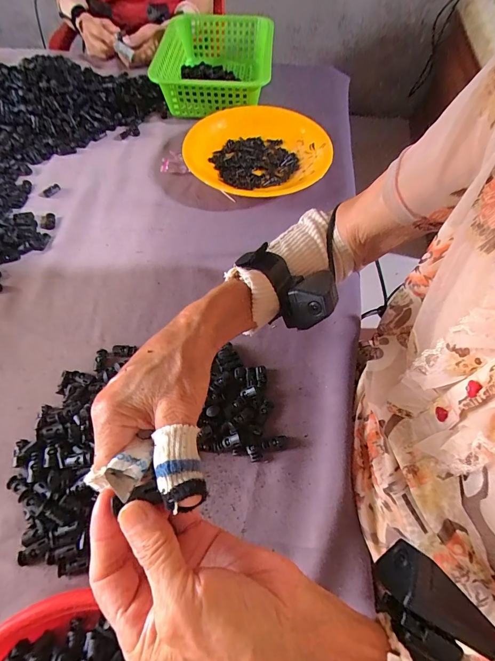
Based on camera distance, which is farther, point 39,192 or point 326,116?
point 326,116

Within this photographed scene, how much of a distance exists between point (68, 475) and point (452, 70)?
1.943m

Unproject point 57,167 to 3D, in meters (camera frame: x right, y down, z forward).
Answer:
(-0.332, -0.285, 0.587)

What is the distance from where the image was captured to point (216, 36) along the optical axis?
0.778 meters

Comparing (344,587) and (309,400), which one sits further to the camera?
(309,400)

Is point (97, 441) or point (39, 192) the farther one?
point (39, 192)

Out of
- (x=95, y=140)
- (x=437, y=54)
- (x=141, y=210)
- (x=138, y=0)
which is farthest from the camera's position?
(x=437, y=54)

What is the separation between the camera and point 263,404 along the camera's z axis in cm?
37.2

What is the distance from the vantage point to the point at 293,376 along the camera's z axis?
0.398 metres

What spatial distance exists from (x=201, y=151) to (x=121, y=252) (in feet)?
0.787

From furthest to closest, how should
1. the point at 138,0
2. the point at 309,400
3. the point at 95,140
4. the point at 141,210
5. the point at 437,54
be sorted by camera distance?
the point at 437,54, the point at 138,0, the point at 95,140, the point at 141,210, the point at 309,400

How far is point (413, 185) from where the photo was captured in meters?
0.248

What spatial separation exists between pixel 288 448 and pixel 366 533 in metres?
0.102

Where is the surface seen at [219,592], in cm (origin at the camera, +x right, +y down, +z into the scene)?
(-1.3, 12.2, 15.5)

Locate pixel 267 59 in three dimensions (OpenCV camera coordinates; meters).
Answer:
(0.040, -0.538, 0.666)

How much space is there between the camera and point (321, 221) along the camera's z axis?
1.112ft

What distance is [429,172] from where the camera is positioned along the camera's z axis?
0.777ft

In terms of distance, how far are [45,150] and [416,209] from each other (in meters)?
0.643

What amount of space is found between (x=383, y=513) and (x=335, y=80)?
889mm

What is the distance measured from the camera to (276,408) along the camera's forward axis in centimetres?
37.4

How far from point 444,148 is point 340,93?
66.8 centimetres

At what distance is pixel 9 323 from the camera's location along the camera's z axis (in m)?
0.431

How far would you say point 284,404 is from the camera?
379 millimetres
